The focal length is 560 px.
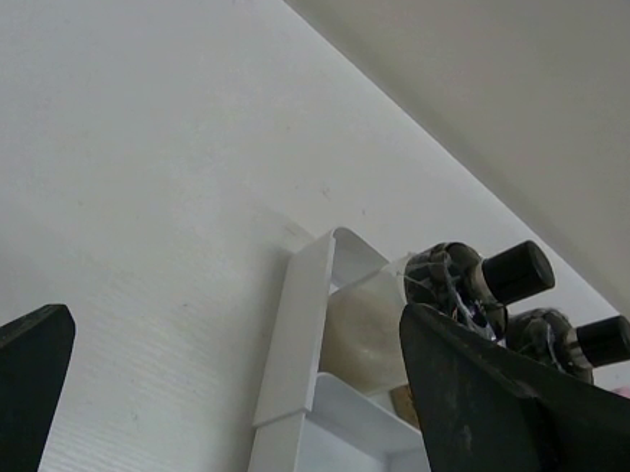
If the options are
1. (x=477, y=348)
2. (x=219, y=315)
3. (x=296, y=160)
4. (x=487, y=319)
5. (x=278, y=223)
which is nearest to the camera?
(x=477, y=348)

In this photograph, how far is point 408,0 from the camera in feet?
1.90

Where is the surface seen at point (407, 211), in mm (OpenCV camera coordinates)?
(83, -22, 526)

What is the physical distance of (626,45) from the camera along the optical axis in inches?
23.22

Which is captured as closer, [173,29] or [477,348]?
[477,348]

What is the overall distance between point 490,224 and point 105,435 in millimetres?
515

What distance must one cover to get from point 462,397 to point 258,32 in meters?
0.44

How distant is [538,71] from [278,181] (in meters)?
0.35

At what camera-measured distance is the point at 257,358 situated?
1.040 feet

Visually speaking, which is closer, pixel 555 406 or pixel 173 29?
pixel 555 406

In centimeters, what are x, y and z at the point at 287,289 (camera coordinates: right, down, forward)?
(-1.8, 3.3, 35.1)

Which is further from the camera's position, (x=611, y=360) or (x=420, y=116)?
(x=420, y=116)

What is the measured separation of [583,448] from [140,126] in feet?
1.03

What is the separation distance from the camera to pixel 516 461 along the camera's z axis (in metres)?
0.09

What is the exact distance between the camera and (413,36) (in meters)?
0.60

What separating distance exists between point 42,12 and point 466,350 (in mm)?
326

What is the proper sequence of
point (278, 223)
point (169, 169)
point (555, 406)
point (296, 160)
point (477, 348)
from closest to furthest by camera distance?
point (555, 406)
point (477, 348)
point (169, 169)
point (278, 223)
point (296, 160)

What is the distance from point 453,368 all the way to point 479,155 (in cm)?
61.4

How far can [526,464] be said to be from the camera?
0.08 meters

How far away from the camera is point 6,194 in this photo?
0.25 m

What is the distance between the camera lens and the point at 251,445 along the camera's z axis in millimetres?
286

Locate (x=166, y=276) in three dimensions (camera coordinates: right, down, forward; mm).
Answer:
(-81, 22, 298)

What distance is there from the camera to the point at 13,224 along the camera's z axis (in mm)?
248
